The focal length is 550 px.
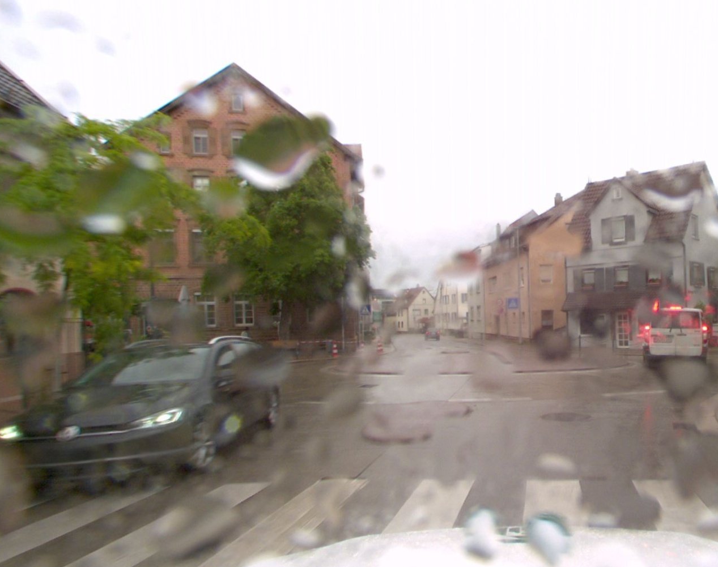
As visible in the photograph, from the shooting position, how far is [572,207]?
36.9 m

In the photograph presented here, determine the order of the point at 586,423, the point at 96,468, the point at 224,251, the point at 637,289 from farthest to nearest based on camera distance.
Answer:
the point at 224,251
the point at 637,289
the point at 586,423
the point at 96,468

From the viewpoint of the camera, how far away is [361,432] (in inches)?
301

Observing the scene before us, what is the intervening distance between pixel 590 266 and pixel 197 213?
22606mm

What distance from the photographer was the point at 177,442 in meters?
6.14

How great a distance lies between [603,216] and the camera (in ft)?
91.3

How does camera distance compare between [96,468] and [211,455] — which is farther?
[211,455]

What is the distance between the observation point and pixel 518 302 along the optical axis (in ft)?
120

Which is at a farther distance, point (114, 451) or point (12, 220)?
point (12, 220)

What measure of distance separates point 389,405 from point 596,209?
74.4ft

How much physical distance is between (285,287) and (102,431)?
2303 centimetres

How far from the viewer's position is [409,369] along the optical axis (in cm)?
1641

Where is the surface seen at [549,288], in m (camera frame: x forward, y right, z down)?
(36.57, 13.34, 0.22)

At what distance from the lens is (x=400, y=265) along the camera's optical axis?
133ft

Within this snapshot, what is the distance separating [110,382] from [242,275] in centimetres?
2376

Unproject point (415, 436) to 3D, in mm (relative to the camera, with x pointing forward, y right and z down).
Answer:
(7030, 760, 1935)

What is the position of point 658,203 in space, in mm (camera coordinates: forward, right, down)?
(26580, 15853, -4367)

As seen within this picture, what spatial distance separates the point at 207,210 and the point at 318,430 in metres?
5.08

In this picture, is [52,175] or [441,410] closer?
[441,410]

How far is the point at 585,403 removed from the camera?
9103 mm

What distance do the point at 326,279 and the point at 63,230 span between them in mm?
20952

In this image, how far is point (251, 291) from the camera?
98.0 ft

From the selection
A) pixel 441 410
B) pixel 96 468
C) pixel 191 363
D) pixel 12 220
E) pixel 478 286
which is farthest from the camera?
pixel 478 286
